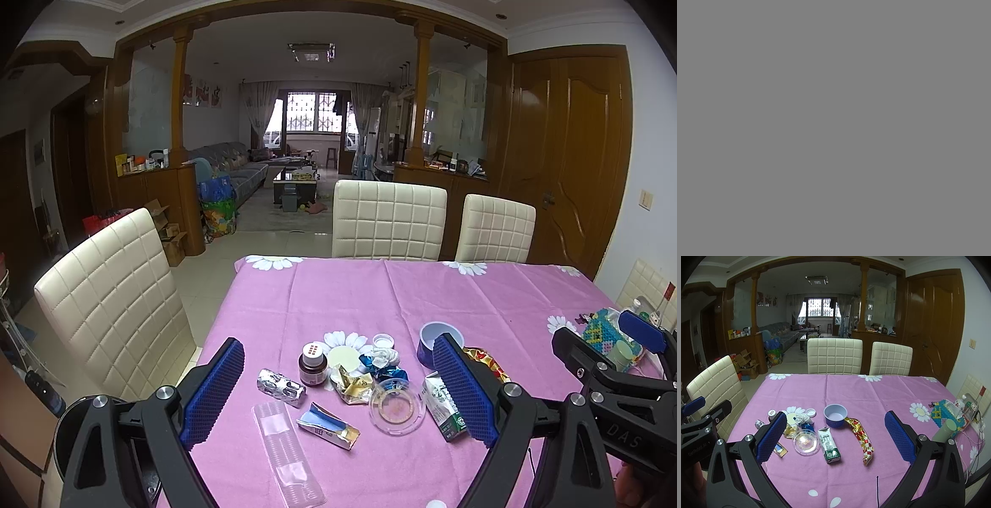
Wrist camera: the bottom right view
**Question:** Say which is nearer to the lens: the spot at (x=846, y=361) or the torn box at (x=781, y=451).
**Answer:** The nearer one is the torn box at (x=781, y=451).

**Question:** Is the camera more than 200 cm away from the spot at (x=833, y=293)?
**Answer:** Yes.

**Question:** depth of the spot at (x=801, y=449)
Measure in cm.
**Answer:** I'd say 33.1 cm.

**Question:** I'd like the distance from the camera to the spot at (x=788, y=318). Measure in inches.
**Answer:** 199.9 in from the camera.

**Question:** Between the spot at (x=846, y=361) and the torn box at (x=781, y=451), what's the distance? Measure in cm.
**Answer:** Just about 71.9 cm.

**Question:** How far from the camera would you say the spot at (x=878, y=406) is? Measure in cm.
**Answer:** Looks like 52.4 cm.

